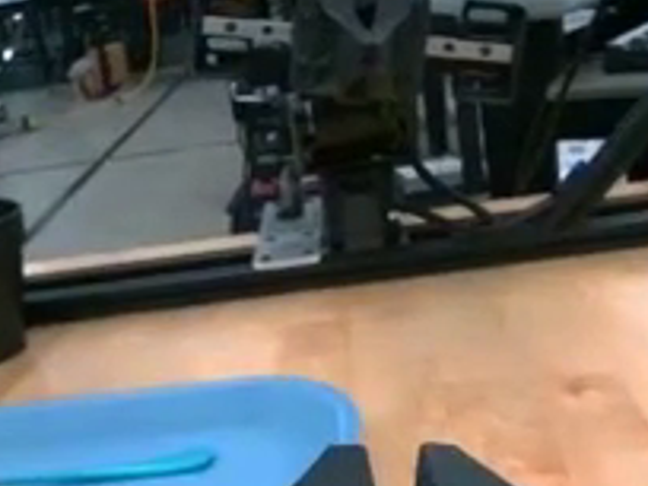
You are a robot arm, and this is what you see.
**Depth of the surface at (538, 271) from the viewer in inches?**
Roughly 28.5 inches

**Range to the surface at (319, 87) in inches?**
Roughly 22.4 inches

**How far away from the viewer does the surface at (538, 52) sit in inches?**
Roughly 38.3 inches

